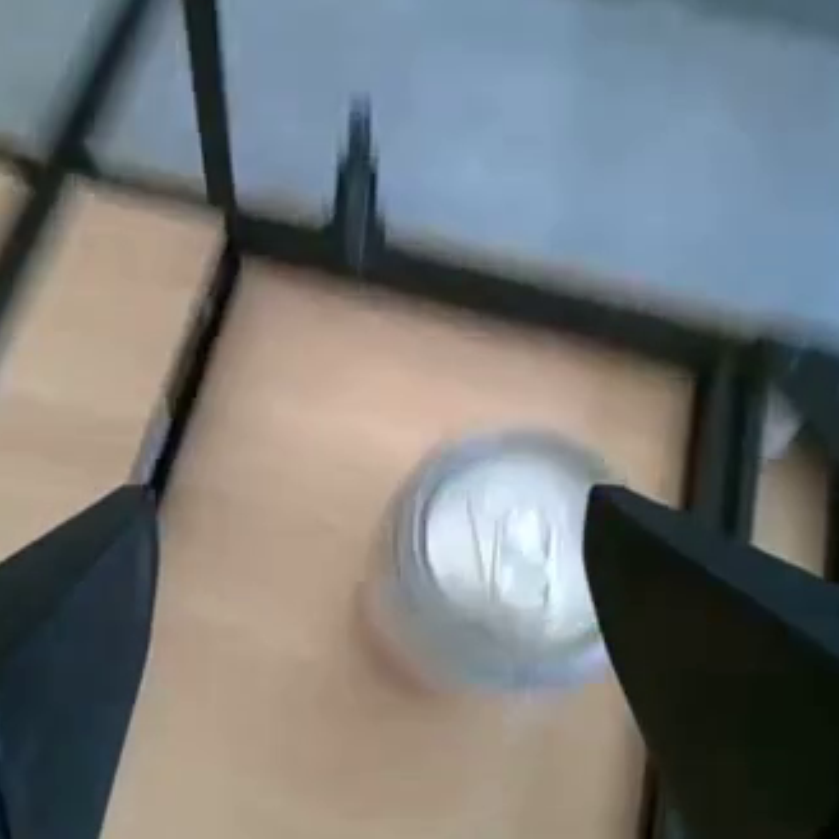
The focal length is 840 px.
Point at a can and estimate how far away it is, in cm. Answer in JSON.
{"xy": [483, 618], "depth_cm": 18.4}
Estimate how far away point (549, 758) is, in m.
0.286
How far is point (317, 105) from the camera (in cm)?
144.1
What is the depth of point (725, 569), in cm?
8.1
